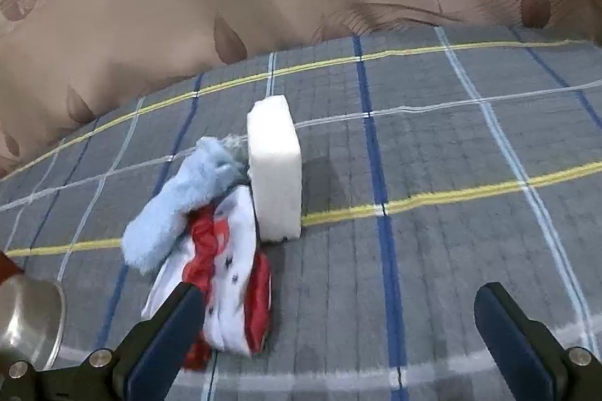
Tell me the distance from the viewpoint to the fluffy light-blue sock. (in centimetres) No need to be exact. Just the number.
20

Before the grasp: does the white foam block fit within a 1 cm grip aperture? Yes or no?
no

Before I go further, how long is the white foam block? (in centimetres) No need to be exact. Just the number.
9

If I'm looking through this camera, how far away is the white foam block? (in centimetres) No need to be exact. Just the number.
18

